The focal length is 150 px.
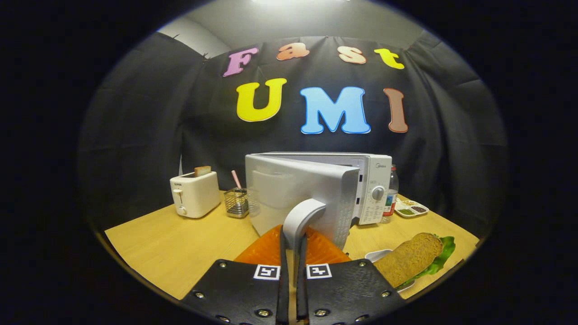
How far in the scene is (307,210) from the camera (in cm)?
12.3

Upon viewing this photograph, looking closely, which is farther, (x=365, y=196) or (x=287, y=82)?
(x=287, y=82)

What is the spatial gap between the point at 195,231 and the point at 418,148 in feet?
3.634

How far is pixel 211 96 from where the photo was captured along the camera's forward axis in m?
0.775

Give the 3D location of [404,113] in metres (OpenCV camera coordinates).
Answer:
(0.626, -0.356, 0.604)

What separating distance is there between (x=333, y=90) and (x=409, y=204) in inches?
28.69

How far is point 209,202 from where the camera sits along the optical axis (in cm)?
49.7

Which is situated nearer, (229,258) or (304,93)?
(229,258)

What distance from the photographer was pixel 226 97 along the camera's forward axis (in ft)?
2.495

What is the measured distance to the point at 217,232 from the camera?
35.7 centimetres

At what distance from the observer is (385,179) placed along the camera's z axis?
34.7 centimetres

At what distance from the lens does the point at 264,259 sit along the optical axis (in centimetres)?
8.0

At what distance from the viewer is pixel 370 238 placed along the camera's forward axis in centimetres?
31.8

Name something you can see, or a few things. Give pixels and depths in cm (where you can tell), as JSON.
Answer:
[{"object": "sandwich", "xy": [413, 258]}, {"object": "microwave", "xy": [316, 189]}, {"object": "plate", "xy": [379, 255], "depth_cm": 22.5}]

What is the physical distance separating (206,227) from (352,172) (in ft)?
1.516

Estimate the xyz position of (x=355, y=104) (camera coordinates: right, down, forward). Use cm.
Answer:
(31.5, -37.7, 64.1)

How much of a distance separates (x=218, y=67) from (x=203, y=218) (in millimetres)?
1201

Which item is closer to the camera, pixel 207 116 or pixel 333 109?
pixel 333 109
